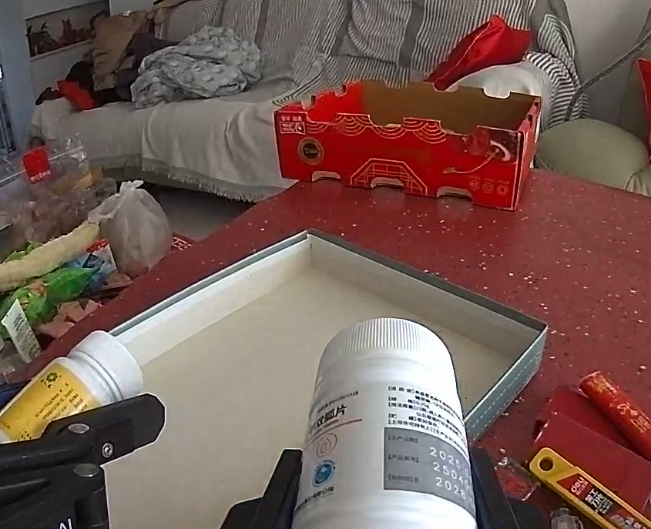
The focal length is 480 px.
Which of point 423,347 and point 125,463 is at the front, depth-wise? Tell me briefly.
Going with point 423,347.
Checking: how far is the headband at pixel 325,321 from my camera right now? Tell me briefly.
I'd need a view that shows the headband, and this one doesn't.
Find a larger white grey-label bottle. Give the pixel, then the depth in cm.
385,468, 8.2 centimeters
